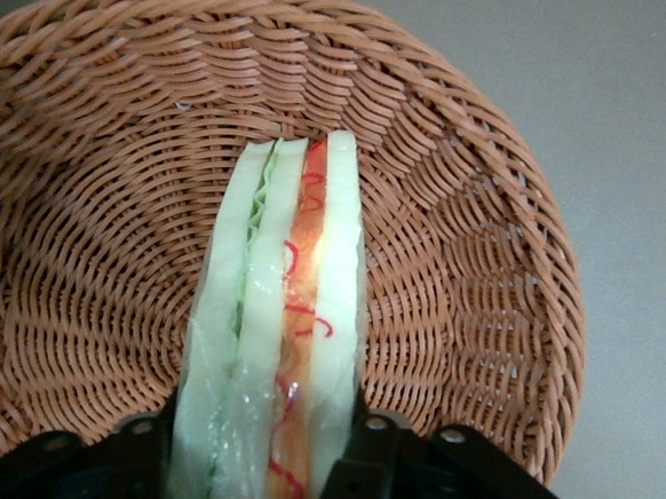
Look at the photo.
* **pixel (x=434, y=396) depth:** 223mm
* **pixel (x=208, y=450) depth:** 111mm
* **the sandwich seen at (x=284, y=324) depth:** 127mm
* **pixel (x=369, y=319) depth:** 212mm
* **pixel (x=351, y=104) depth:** 179mm
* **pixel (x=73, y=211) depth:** 198mm
